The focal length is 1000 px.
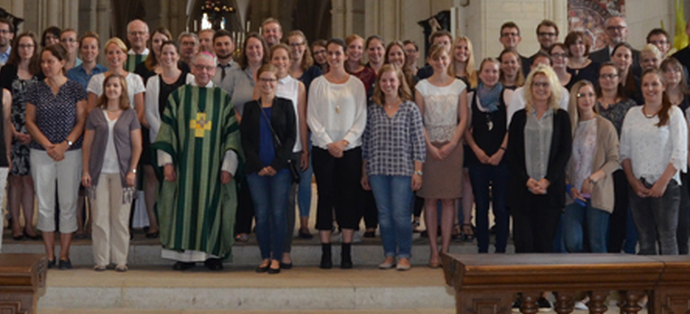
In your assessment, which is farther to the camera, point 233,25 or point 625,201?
point 233,25

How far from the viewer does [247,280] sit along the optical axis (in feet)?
22.2

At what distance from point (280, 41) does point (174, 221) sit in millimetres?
1798

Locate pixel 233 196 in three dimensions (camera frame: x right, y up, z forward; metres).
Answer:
(-0.81, -0.29, 7.24)

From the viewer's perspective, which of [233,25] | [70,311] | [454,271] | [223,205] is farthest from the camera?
[233,25]

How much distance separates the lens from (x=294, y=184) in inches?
292

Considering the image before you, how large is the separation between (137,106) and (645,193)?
360cm

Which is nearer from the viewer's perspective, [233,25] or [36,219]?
[36,219]

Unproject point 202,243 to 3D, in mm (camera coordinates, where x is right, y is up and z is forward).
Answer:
(-1020, -619, 7144)

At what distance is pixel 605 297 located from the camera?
4.40 metres

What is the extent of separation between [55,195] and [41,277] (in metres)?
3.20

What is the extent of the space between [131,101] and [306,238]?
6.06ft

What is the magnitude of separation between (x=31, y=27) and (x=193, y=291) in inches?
642

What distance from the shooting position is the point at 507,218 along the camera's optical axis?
7425 millimetres

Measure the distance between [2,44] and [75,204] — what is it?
6.84ft

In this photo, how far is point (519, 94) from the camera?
7287 mm

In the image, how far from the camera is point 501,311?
4.24 meters

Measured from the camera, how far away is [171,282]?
6.66 meters

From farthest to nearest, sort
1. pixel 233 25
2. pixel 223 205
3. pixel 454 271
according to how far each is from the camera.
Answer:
1. pixel 233 25
2. pixel 223 205
3. pixel 454 271

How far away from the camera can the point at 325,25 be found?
35.6 m

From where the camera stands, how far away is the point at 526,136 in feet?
22.5

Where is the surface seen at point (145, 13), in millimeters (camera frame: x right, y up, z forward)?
(-6778, 4883, 33665)

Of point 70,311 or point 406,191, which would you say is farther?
point 406,191
